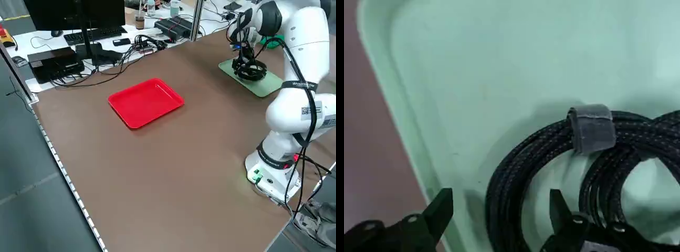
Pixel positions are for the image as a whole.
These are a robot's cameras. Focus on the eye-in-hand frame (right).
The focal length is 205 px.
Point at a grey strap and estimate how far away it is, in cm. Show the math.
Pixel: (591, 129)
Edge pixels: (589, 105), (596, 151)
Size in pixels = sqrt((596 - 589)^2 + (151 - 105)^2) = 47 px
Physical size ≈ 2.9 cm
Distance from the camera = focal length * physical size / size in pixels = 205 * 2.9 / 47 = 12.6 cm
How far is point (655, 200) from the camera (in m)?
0.174
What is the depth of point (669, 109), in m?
0.152
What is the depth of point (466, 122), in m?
0.152
